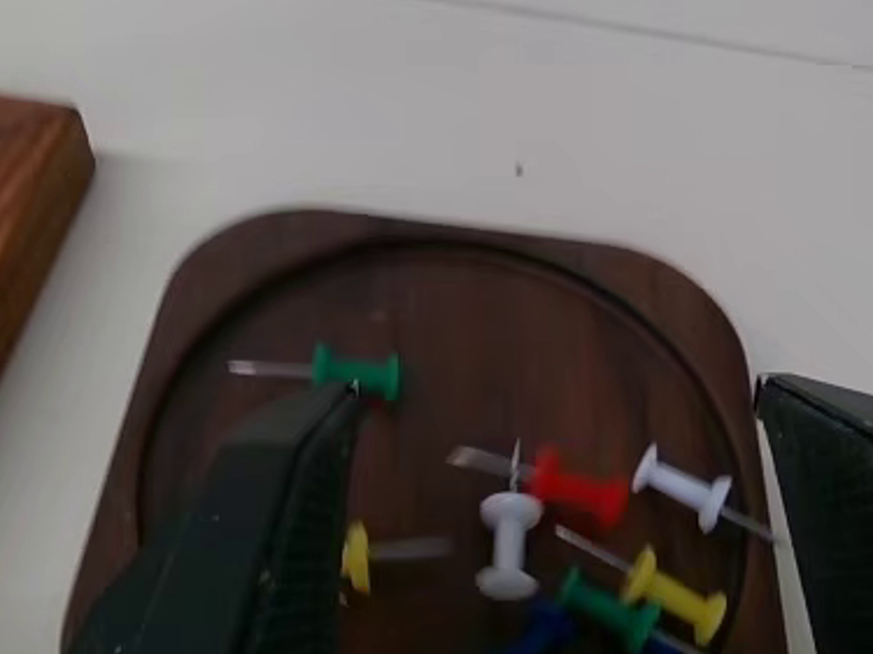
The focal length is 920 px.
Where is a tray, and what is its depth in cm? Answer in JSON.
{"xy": [590, 350], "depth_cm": 15.8}
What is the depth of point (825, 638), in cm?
8.6
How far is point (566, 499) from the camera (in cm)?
14.1
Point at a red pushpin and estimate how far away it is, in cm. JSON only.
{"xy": [601, 499], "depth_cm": 14.1}
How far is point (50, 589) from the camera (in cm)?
12.7
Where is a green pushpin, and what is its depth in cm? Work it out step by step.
Position in the image: (585, 599)
Edges: (567, 578), (650, 634)
Size in the image = √((650 - 567)² + (634 - 578)²) = 100 px
Real size ≈ 1.4 cm
Distance = focal length × real size / size in the image = 920 × 1.4 / 100 = 12.9 cm
